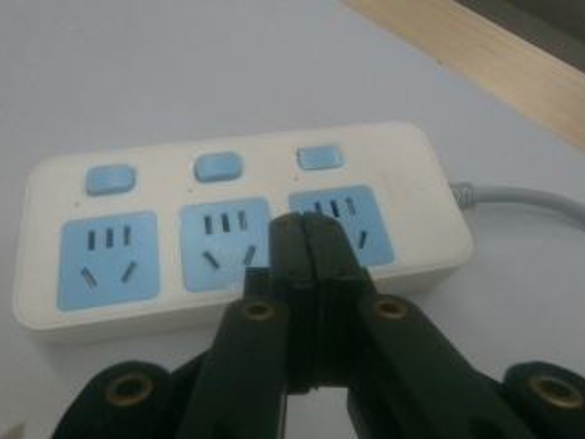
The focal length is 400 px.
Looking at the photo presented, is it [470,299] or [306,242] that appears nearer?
[306,242]

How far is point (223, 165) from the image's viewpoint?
15.8 centimetres

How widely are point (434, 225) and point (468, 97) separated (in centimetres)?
12.1

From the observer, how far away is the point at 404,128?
0.599 ft

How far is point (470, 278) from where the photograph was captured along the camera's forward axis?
0.184 meters

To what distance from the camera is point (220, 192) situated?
15.5 cm

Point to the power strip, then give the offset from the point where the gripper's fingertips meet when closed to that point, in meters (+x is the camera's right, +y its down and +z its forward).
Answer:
(236, 227), offset (-0.022, -0.003, 0.035)

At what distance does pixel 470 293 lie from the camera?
180 millimetres

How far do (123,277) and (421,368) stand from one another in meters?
0.108

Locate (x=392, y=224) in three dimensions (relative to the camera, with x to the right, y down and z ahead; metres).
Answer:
(0.038, 0.002, 0.157)

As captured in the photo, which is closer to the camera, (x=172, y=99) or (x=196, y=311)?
(x=196, y=311)

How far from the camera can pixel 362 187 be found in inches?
6.43

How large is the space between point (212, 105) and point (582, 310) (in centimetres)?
20.3

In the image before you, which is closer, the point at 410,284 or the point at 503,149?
the point at 410,284

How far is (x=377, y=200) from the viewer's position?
6.37 inches

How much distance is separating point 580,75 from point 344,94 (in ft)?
0.642

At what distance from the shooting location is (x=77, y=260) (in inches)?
5.32

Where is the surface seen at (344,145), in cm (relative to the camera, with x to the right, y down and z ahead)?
(2.2, -3.2, 17.4)
